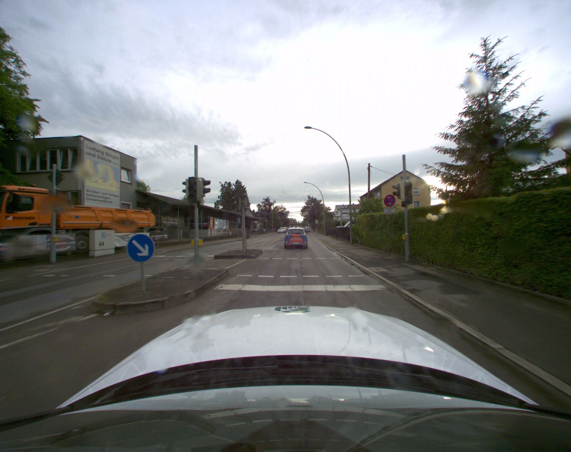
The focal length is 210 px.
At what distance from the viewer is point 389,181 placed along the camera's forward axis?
140 feet

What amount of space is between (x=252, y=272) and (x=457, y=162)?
35.6 ft

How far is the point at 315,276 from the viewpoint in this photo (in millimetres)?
6551

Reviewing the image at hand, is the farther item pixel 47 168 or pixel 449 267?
pixel 47 168

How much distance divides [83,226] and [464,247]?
17.4 m

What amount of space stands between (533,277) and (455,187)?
21.8 ft

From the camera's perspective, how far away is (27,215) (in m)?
9.68

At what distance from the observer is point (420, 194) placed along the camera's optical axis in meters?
42.3

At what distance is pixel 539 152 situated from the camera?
7287 millimetres

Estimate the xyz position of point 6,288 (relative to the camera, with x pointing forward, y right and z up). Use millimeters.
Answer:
(5752, -7621, -1683)

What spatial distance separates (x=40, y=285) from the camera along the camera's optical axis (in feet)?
19.7

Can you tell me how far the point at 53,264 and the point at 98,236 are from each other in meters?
2.46

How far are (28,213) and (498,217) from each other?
17.4 m

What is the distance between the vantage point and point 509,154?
30.5 ft

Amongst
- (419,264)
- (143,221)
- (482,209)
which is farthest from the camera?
(143,221)

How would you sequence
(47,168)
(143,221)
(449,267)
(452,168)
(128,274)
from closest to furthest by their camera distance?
(449,267) → (128,274) → (452,168) → (143,221) → (47,168)

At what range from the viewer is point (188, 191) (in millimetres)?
7146

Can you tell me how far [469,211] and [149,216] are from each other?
19.1m

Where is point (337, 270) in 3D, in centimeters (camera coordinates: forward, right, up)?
(742, 166, -158)

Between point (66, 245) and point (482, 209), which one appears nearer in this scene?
point (482, 209)

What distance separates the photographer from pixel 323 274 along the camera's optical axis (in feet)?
22.7

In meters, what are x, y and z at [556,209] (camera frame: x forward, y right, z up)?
(3.74, 4.67, 0.27)

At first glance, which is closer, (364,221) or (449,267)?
(449,267)
